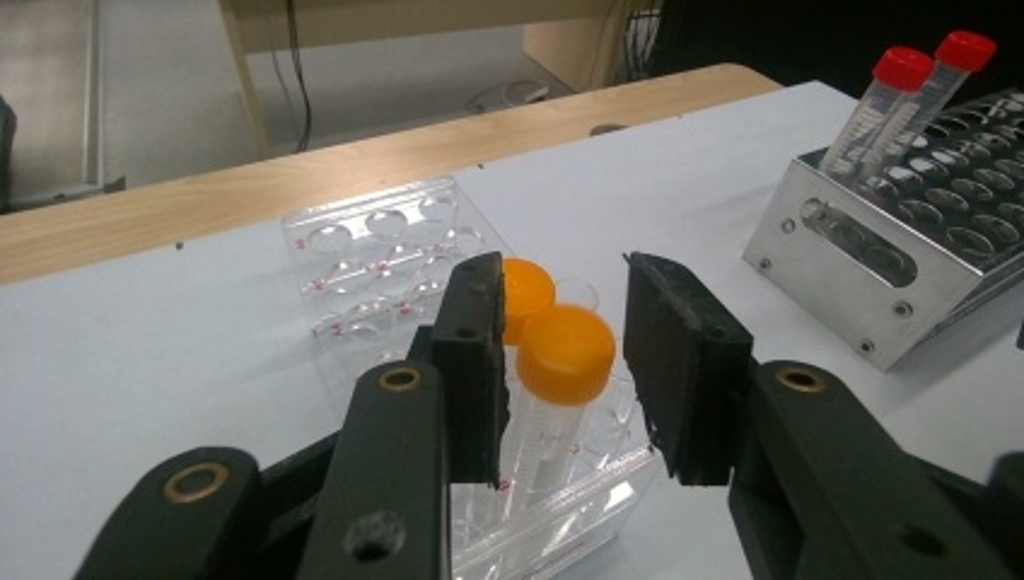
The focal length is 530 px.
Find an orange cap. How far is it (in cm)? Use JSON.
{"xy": [566, 344], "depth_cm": 10.0}
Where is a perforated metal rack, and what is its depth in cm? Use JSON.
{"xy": [894, 252], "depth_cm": 25.3}
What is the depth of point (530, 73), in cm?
215.8
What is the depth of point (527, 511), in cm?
13.4
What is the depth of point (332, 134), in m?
1.720
